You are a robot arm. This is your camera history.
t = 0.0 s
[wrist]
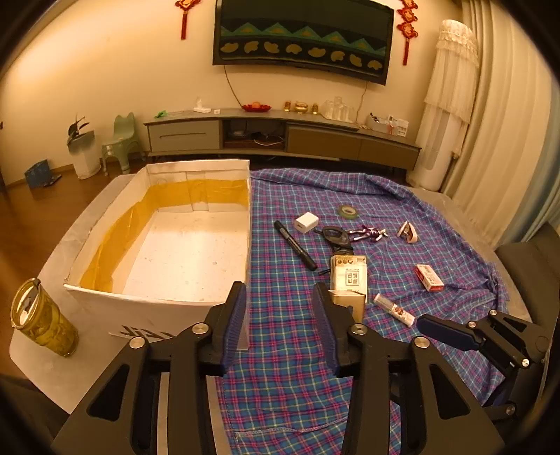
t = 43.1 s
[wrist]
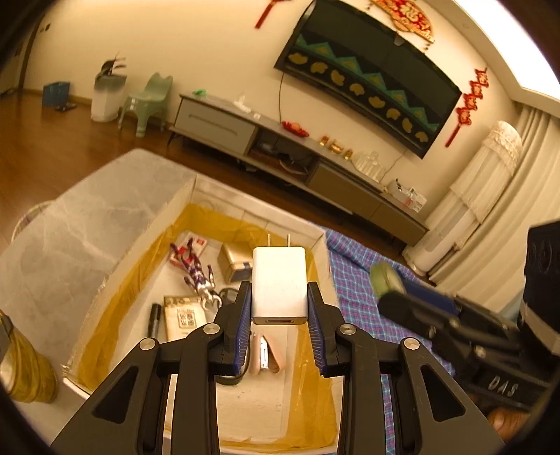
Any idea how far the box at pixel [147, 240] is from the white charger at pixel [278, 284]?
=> 7 inches
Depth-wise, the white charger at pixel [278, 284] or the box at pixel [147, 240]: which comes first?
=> The white charger
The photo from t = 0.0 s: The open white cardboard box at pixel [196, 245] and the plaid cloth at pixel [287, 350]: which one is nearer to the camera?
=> The plaid cloth
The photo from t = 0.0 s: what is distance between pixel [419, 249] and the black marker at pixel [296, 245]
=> 12 inches
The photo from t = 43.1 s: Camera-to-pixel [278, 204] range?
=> 62 inches
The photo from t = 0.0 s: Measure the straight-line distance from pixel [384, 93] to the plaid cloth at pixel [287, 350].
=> 84 inches
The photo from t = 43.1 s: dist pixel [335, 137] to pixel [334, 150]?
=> 5 inches
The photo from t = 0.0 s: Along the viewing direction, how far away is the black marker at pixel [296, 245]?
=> 15 inches
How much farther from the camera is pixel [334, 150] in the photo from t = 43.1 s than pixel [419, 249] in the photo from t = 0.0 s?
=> 49 inches
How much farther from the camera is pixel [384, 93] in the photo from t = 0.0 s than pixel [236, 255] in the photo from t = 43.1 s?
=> 46 inches
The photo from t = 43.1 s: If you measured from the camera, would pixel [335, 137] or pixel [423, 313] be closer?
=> Pixel [423, 313]
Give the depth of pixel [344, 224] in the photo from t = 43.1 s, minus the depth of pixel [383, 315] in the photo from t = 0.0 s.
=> 59 inches
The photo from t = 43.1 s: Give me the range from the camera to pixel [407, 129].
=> 55 inches
